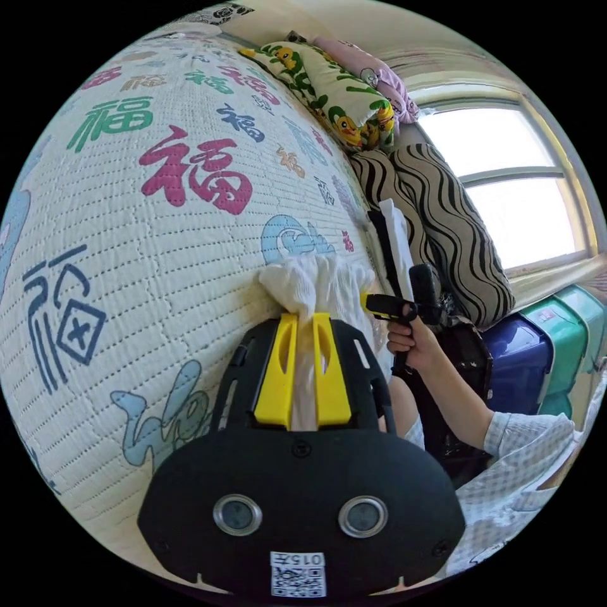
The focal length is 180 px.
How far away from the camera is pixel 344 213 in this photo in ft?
1.339

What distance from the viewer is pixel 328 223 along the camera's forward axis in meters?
0.315

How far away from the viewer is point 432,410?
0.572 m

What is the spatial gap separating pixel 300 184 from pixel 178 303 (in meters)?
0.276

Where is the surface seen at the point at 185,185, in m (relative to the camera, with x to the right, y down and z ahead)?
(-0.107, -0.109, 0.112)

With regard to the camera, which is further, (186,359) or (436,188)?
(436,188)

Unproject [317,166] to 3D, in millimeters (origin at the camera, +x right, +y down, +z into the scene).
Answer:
(25, -347, 351)

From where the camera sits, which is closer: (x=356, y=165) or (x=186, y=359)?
(x=186, y=359)

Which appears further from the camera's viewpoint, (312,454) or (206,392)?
(206,392)

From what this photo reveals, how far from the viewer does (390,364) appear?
1.484ft

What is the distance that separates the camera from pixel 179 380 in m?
0.095

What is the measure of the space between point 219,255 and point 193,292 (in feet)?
0.132

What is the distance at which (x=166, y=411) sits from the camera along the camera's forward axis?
0.082 meters

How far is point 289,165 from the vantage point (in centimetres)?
25.0

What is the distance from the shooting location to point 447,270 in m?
0.765

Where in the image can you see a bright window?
(518, 183)

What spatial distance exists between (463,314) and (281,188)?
111.6cm

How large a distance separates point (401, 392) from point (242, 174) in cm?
56.7

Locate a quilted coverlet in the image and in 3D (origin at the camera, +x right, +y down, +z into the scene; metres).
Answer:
(189,209), at (-0.098, -0.083, 0.115)
